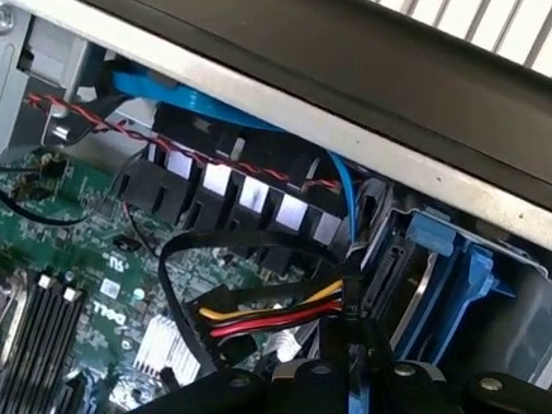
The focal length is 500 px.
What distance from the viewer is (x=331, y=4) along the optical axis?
15.6 centimetres

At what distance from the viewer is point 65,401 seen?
1.272 feet

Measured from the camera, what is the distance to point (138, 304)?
360mm

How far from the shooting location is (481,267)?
0.186 m

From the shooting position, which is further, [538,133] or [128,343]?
[128,343]

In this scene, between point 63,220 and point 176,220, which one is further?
point 63,220

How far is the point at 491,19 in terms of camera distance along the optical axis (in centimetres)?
29.8

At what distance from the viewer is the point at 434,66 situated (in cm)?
15.0

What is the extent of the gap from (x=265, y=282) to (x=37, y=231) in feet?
0.566

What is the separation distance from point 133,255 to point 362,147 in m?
0.243

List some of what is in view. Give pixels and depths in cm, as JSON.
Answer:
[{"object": "disk", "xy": [423, 284], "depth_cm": 18.4}]

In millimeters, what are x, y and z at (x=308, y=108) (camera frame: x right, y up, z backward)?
(11, 32, -161)

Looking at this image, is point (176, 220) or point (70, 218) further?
point (70, 218)

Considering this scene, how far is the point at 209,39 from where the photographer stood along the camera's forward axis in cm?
16.4

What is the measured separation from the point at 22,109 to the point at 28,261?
0.153 m

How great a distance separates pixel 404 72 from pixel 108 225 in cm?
26.6

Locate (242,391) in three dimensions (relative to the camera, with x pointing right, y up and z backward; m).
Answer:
(-0.006, -0.036, -0.100)

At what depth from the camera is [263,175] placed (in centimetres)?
23.3
